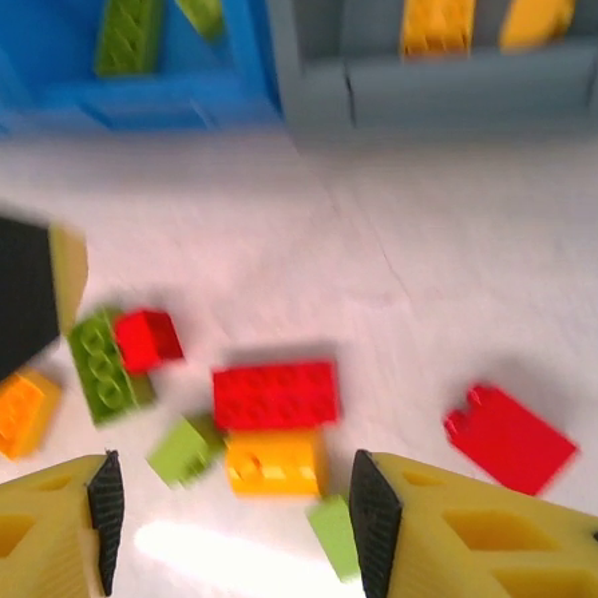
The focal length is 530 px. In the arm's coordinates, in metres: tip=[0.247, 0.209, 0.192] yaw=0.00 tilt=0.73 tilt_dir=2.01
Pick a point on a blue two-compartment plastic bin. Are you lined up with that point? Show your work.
Blue two-compartment plastic bin: pixel (139, 101)
Spot straight below the gripper: (366, 417)
Gap right in the picture ~ -0.099 m
Gap up in the picture ~ 0.164 m
Picture right, in the arm's axes = (cos(yaw), sin(yaw)) = (cos(0.00), sin(0.00)) = (1.000, 0.000)
Picture up, in the arm's axes = (-sin(yaw), cos(yaw)) = (0.000, 1.000)
Move = gap right * picture right + gap up * picture up = -0.099 * (1.000, 0.000) + 0.164 * (0.000, 1.000) = (-0.099, 0.164) m
Target = tip + move = (0.247, 0.209) + (-0.099, 0.164) = (0.148, 0.373) m
Length of the move = sqrt((-0.099)**2 + 0.164**2) = 0.192 m
Lined up (within 0.02 m)? 0.192 >= 0.02, so no
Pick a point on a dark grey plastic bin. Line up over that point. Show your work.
Dark grey plastic bin: pixel (447, 87)
Spot straight below the gripper: (366, 417)
Gap right in the picture ~ 0.049 m
Gap up in the picture ~ 0.136 m
Picture right, in the arm's axes = (cos(yaw), sin(yaw)) = (cos(0.00), sin(0.00)) = (1.000, 0.000)
Picture up, in the arm's axes = (-sin(yaw), cos(yaw)) = (0.000, 1.000)
Move = gap right * picture right + gap up * picture up = 0.049 * (1.000, 0.000) + 0.136 * (0.000, 1.000) = (0.049, 0.136) m
Target = tip + move = (0.247, 0.209) + (0.049, 0.136) = (0.296, 0.345) m
Length of the move = sqrt(0.049**2 + 0.136**2) = 0.145 m
Already lined up (within 0.02 m)? 0.145 >= 0.02, so no
